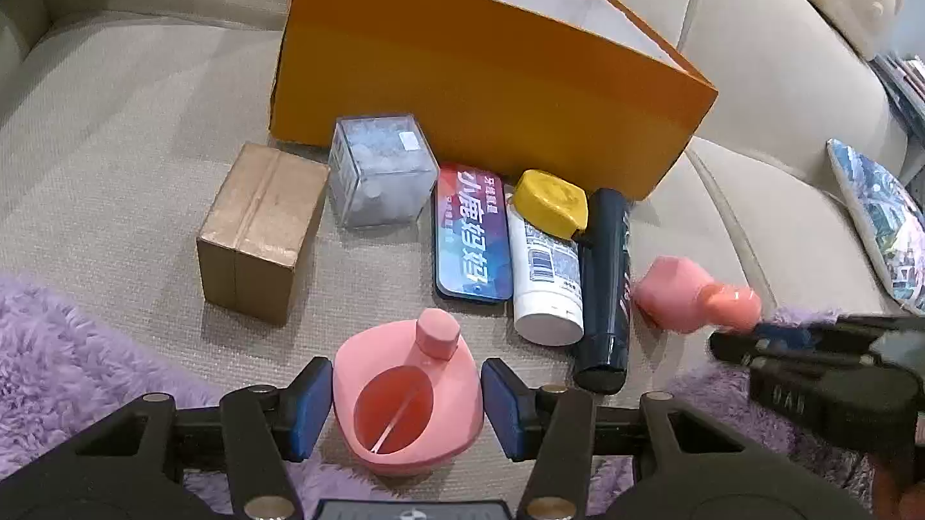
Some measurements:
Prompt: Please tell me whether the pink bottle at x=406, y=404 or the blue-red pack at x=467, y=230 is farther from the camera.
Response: The blue-red pack.

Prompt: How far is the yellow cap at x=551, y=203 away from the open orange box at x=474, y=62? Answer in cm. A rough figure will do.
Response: Around 9 centimeters.

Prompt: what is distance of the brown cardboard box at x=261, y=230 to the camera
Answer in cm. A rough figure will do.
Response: Around 18 centimeters.

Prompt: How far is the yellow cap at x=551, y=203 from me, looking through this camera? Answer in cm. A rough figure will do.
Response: Around 26 centimeters.

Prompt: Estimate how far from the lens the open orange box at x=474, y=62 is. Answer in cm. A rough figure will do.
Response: Around 24 centimeters.

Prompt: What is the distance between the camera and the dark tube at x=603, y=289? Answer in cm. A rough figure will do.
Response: Around 25 centimeters.

